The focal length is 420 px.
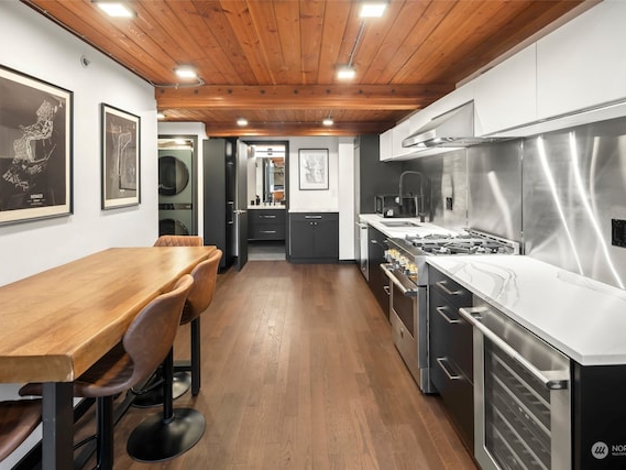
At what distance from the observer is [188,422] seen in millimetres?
2488

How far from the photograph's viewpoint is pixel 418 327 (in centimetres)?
285

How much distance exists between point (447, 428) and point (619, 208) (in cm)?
147

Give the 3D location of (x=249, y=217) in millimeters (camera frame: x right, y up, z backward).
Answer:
(-1540, 427, -10314)

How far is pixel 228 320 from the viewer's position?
14.8 feet

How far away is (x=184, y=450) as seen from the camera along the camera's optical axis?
225cm

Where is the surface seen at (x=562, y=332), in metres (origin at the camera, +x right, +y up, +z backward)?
(0.79, -0.31, -1.33)

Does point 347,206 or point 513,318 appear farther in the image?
point 347,206

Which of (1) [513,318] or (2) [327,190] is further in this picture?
(2) [327,190]

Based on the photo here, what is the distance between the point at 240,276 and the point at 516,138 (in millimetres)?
4855

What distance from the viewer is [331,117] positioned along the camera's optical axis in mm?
6183

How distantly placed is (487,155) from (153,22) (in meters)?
2.57

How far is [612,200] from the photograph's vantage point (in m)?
1.93

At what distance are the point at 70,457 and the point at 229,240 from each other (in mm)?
6030

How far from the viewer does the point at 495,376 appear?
1.76m

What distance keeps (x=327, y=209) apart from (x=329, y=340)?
4.23m

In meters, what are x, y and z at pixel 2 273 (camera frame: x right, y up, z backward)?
(-1.52, -0.19, -2.11)

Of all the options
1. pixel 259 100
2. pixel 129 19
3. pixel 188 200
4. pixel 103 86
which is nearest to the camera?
pixel 129 19

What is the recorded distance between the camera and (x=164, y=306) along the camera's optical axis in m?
1.67

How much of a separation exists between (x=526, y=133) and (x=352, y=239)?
5356 mm

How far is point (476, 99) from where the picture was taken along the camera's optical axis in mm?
2677

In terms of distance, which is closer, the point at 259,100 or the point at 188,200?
the point at 259,100

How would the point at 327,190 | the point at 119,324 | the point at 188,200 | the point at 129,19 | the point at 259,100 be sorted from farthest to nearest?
the point at 327,190
the point at 188,200
the point at 259,100
the point at 129,19
the point at 119,324
